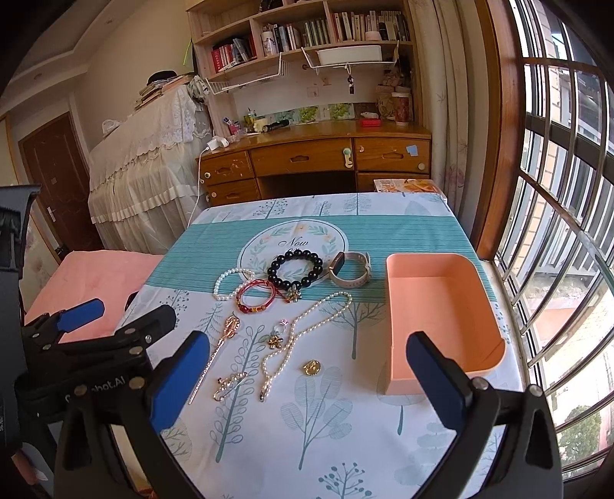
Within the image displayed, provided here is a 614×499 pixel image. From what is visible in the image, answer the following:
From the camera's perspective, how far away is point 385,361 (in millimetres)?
241

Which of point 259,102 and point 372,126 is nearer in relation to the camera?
point 372,126

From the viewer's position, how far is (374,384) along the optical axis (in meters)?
0.224

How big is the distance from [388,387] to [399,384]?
0.050ft

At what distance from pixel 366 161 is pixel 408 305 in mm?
816

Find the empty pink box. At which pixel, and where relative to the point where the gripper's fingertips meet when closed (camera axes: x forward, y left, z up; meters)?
(441, 307), offset (0.145, -0.178, -0.021)

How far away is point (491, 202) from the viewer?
611 mm

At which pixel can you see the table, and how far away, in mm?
[384,441], 173 mm

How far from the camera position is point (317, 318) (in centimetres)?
30.6

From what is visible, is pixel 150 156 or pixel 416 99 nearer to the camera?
pixel 416 99

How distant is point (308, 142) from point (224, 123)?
71.2 cm

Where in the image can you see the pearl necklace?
(303,330)

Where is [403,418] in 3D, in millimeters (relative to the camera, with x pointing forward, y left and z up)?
(187, -97, -156)

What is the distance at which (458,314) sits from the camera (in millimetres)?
260

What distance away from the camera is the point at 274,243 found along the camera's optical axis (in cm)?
45.2

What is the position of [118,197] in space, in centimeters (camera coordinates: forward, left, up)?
(127.2, 140.9, 50.0)

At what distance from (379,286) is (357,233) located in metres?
0.139

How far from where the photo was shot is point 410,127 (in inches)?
34.19

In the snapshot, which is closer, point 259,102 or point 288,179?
point 288,179

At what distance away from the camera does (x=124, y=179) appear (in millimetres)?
1207
